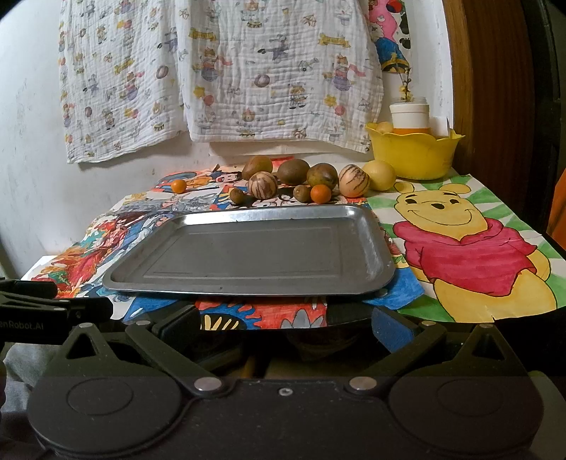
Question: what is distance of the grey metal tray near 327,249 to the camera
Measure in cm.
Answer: about 28.3 cm

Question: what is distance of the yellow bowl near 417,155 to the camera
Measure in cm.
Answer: about 41.4 cm

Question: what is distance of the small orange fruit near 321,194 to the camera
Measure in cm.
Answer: about 40.1 cm

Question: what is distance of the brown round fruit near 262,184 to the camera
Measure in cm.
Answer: about 43.0 cm

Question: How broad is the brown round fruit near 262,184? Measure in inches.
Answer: about 2.0 in

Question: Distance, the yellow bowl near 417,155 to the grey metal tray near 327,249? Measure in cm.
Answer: about 28.4 cm

